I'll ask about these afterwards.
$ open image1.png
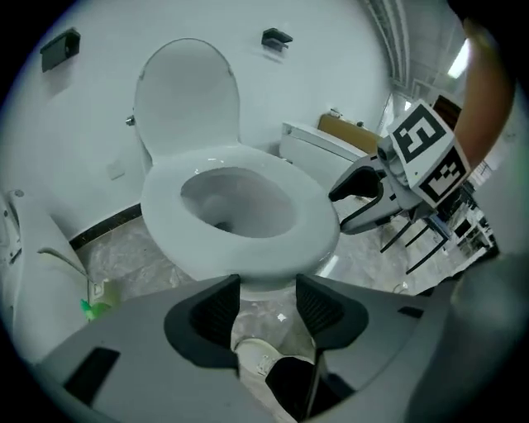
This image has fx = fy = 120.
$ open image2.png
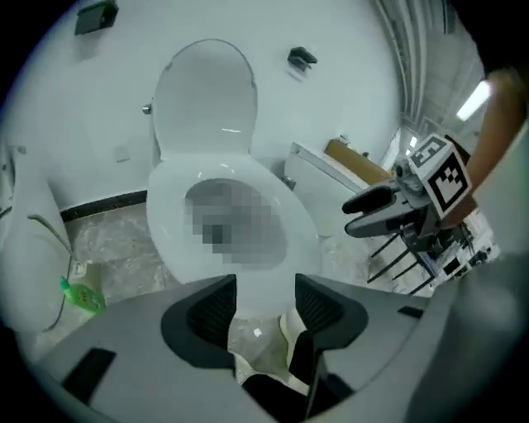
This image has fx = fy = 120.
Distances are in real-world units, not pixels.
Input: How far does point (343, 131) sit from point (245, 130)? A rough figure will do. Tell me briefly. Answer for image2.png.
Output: Looks like 144 centimetres.
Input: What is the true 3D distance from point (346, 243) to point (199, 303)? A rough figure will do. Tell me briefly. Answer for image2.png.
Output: They're about 117 centimetres apart.
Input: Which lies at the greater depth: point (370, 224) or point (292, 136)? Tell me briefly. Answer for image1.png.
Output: Point (292, 136), I'd say.
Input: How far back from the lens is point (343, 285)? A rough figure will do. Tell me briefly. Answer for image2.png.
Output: 7 centimetres, roughly.
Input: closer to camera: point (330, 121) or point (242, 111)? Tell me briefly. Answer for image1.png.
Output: Point (242, 111) is closest.
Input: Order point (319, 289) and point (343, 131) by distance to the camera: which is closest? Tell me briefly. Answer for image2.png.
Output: Should be point (319, 289).
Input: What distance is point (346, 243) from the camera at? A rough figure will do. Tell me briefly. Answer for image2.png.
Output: Somewhere near 94 centimetres.
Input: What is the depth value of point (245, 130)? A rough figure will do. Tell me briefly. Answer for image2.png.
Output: 41 centimetres, roughly.
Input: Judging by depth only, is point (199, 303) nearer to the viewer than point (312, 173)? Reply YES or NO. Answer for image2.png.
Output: YES
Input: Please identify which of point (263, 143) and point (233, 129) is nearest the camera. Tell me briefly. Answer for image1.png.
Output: Pretty sure it's point (233, 129).
